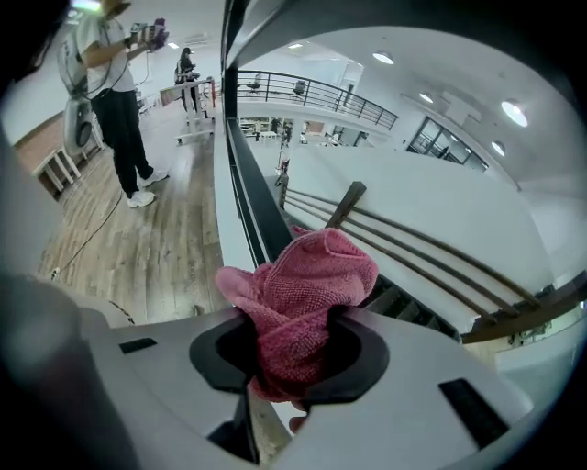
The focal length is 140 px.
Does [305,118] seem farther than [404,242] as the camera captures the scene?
Yes

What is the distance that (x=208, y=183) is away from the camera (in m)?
1.131

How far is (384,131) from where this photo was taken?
17.441 feet

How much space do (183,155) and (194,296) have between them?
1.711 meters

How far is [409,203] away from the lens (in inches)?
46.50

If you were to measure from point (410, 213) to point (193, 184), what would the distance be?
2170 mm

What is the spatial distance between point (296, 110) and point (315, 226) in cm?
400.1

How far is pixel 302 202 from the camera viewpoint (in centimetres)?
314.6

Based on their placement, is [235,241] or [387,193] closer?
[235,241]

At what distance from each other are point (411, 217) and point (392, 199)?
0.970ft

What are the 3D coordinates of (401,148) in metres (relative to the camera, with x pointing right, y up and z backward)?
(5.644, 4.262, -5.382)

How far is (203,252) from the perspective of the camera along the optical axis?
30.61 inches

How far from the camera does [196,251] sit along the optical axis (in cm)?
77.6

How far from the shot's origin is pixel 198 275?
698mm

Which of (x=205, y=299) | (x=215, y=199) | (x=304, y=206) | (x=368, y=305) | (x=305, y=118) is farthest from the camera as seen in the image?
(x=305, y=118)

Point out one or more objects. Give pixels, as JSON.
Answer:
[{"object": "bunched pink cloth", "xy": [307, 280]}, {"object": "dark handrail", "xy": [255, 207]}]

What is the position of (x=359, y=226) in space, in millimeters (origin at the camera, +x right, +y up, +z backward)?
(988, 79, -1866)

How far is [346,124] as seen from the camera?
15.228 feet
